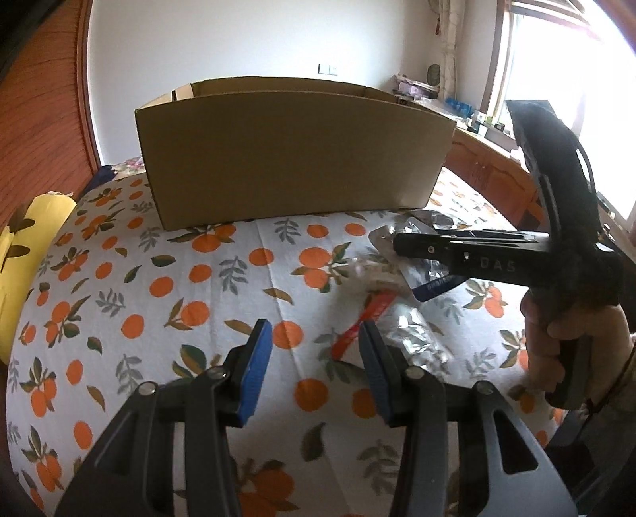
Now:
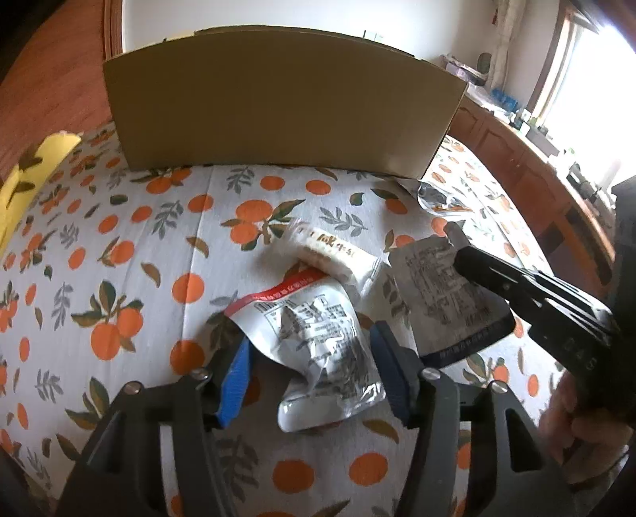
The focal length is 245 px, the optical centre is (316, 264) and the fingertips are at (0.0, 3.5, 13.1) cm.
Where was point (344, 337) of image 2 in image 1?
[431, 347]
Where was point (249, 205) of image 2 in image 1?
[308, 253]
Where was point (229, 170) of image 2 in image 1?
[272, 222]
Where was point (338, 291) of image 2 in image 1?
[412, 311]
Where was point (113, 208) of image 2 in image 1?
[161, 270]
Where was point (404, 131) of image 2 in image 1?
[412, 171]
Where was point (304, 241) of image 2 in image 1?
[374, 276]
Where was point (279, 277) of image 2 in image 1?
[360, 310]
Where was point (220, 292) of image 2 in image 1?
[319, 332]
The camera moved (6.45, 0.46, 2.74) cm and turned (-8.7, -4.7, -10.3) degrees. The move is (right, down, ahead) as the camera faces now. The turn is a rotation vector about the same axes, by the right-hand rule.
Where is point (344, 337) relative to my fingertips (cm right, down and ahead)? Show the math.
In image 1: (431, 347)
Lens distortion: too large to triangulate
Estimated depth ≈ 11.3 cm
Right of the camera = (x − centre x) × depth ÷ focal length = (344 − 316) × 11.3 ÷ 245 = 1.3 cm
Down from the camera = (y − centre y) × depth ÷ focal length = (337 − 264) × 11.3 ÷ 245 = 3.4 cm
From the fingertips = (right, down, depth) − fingertips = (1.3, 3.4, 11.3) − (0.0, 3.5, 13.1) = (1.3, -0.1, -1.8) cm
Between the fingers? yes
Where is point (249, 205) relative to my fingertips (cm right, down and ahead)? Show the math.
In image 1: (308, 253)
Lens distortion: small
With the camera's turn undone = (308, 253) rotated by (8.7, 4.7, 10.3) degrees = (334, 216)
Shift in x = 334 − 249 = 85 px
Pixels from centre = 334 − 316 = 18 px
Depth = (focal length × move right − pixels from centre × move ahead) ÷ shift = (245 × 6.45 − 18 × 2.74) ÷ 85 = (1580.25 − 49.32) ÷ 85 = 1530.93 ÷ 85 = 18.0 cm
Right of the camera ≈ -5.2 cm
Down from the camera ≈ -4.5 cm
From the fingertips = (right, down, depth) − fingertips = (-5.2, -4.5, 18.0) − (0.0, 3.5, 13.1) = (-5.2, -8.0, 4.9) cm
Between the fingers? no
